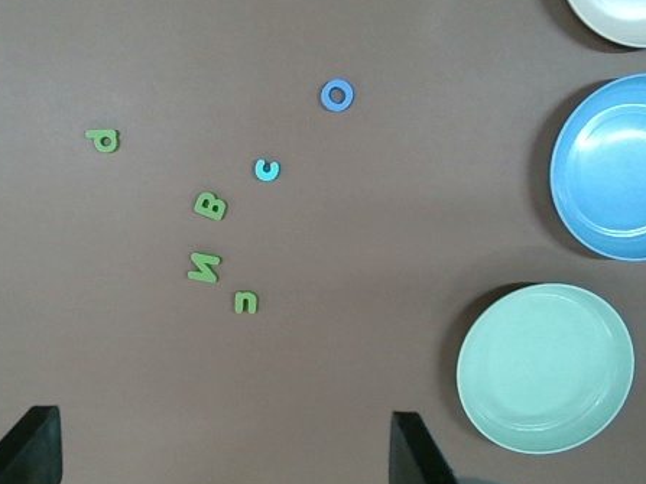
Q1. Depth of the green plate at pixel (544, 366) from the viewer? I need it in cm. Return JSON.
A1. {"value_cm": 63.4}

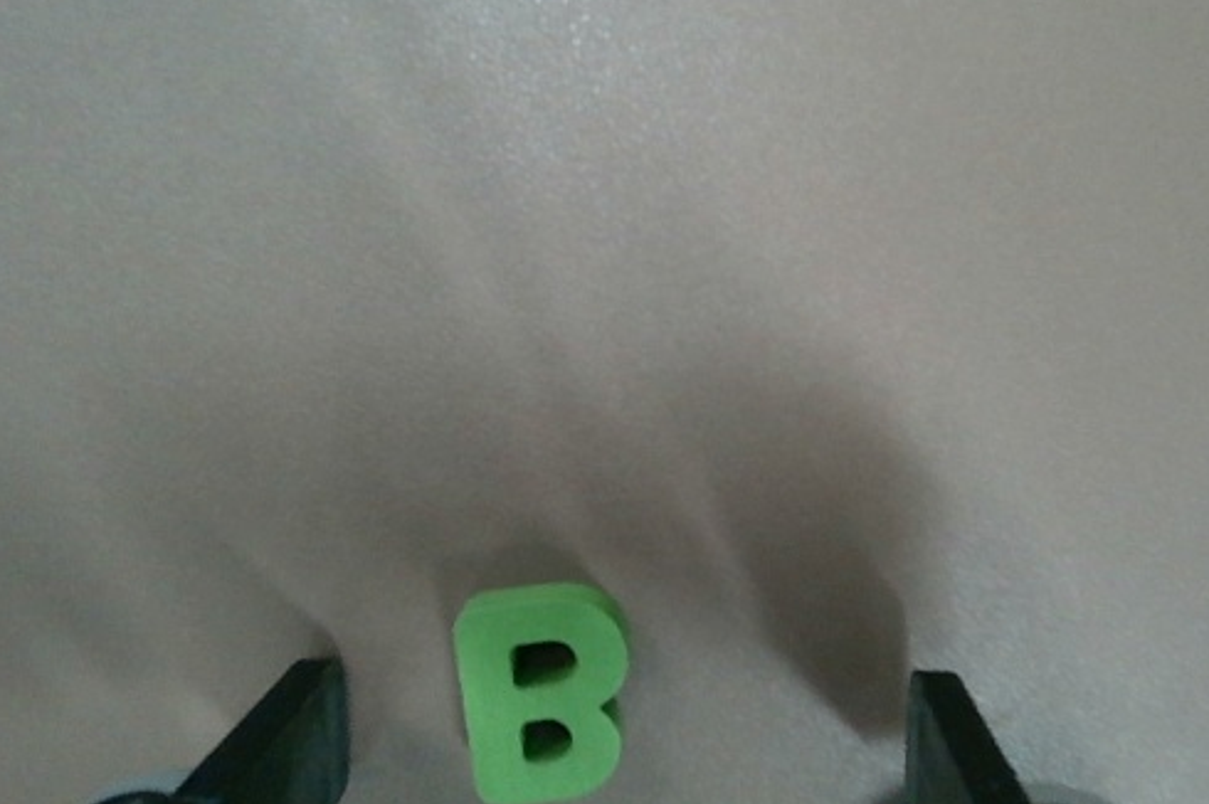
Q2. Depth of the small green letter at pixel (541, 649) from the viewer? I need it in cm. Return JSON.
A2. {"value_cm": 14.6}

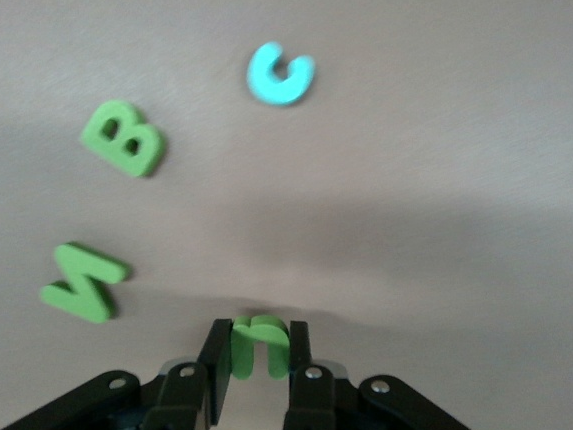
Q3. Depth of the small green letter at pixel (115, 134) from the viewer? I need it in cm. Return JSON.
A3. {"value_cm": 17.2}

